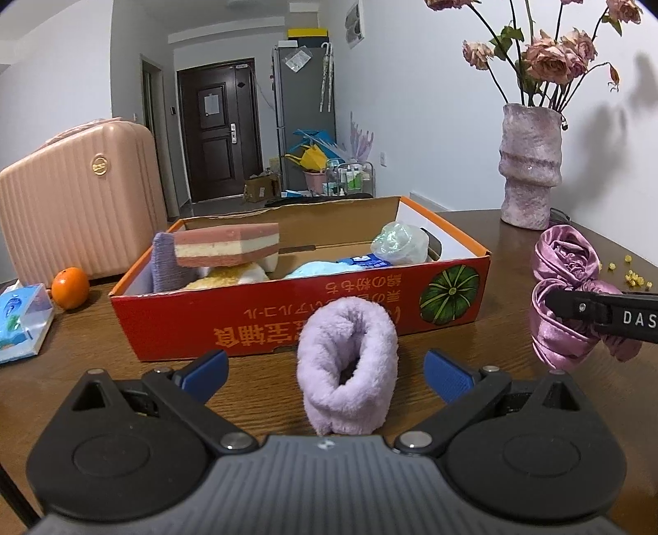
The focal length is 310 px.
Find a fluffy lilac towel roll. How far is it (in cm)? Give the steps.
Location: (350, 329)
Endpoints: (297, 366), (397, 366)
Span in the image = 397 - 297 = 100 px
Real span ~ 5.8 cm
Distance = focal length * real span / span in the image = 310 * 5.8 / 100 = 18.0 cm
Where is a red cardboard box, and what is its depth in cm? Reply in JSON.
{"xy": [263, 316], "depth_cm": 22.8}
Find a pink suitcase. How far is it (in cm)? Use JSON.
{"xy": [83, 201], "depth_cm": 32.5}
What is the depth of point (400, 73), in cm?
128.9
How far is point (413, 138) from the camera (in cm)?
134.1
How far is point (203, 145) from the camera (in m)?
4.000
